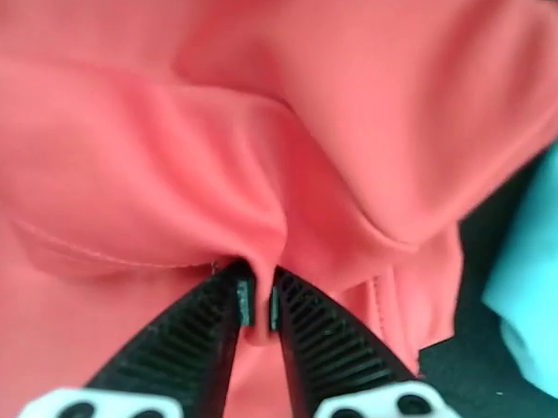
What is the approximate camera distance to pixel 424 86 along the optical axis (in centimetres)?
13.0

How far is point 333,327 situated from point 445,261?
0.06 metres

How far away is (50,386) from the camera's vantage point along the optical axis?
0.14 m

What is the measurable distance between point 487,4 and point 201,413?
133 millimetres

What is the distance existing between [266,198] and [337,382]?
0.215 ft

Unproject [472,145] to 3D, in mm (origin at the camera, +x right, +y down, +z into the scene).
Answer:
(58, -19, 129)

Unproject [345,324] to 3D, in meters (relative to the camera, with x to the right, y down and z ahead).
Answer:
(0.016, 0.027, 0.101)

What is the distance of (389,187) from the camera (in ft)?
0.42

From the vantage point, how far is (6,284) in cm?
13.2

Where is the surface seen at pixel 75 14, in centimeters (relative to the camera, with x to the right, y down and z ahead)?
(-5.9, -5.6, 12.2)

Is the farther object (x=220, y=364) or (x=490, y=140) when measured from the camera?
(x=490, y=140)

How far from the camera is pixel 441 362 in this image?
16.0 centimetres

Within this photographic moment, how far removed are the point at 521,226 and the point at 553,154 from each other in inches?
0.97

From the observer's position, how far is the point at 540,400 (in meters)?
0.17

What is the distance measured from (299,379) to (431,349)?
0.290 ft

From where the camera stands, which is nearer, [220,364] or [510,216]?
[220,364]

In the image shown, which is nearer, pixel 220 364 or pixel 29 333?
pixel 220 364

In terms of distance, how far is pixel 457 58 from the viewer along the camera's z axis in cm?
12.9

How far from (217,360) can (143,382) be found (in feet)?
0.05

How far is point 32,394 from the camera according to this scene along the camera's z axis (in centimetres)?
13.5

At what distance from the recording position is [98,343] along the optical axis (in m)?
0.14
